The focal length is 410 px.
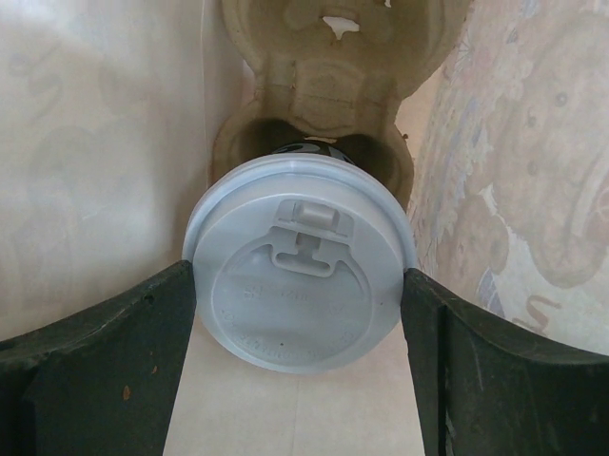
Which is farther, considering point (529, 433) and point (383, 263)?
point (383, 263)

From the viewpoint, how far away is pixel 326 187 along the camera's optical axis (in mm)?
130

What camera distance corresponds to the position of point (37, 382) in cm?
6.6

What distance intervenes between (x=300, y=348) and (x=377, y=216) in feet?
0.193

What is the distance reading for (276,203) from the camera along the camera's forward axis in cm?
12.7

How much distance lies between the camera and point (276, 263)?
135 millimetres

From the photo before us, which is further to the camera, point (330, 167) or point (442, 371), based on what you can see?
point (330, 167)

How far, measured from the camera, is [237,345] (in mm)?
154

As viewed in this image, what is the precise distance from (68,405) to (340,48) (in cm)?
15.8

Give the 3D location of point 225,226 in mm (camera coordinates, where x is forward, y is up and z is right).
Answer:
(132, 0, -25)

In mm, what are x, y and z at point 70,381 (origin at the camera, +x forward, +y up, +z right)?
(75, -28, -42)

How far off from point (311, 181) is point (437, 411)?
75 millimetres

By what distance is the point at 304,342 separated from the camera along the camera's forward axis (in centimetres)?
15.2

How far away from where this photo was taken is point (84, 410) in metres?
0.079

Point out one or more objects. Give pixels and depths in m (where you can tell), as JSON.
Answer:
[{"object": "pulp carrier", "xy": [334, 85]}, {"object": "takeout coffee cup", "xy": [300, 247], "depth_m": 0.133}]

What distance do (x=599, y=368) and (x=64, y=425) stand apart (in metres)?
0.083

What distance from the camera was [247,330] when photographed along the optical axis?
151 millimetres

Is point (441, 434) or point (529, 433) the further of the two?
point (441, 434)
